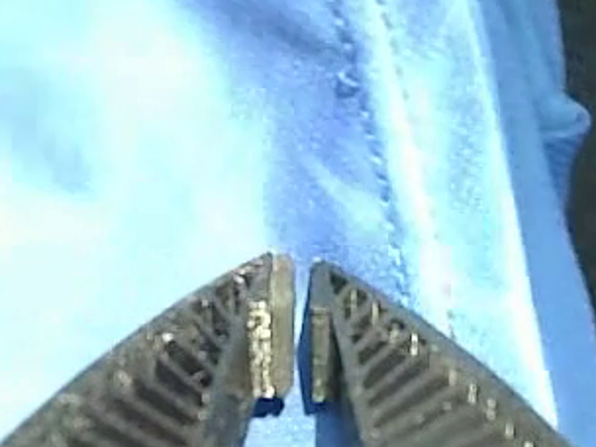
How far off is point (571, 8) from whoever took this picture?
A: 20.6 cm
B: 31.0 cm
Answer: A
What depth does the camera see point (410, 363) at?
A: 27.5 cm
B: 6.9 cm
C: 17.4 cm
D: 11.0 cm
Answer: D
how far apart point (571, 8) and point (126, 385)
A: 3.6 cm
B: 30.3 cm
C: 7.3 cm
D: 14.9 cm
Answer: D
From the camera, how far is point (344, 336)?
A: 21.2 cm
B: 39.5 cm
C: 11.4 cm
D: 6.1 cm
Answer: C
From the camera, how far is point (124, 365)?
A: 2.4 cm
B: 5.1 cm
C: 10.8 cm
D: 23.1 cm
Answer: C
what is distance of point (165, 436) to the camera
A: 21.4 cm
B: 9.8 cm
Answer: B
Straight-line distance, point (124, 365) to point (344, 336)?
A: 1.3 cm
B: 0.6 cm
C: 2.7 cm
D: 0.3 cm
Answer: C
Compute the depth of point (181, 363) in camera coordinates.
A: 7.1 cm
B: 11.0 cm
Answer: B
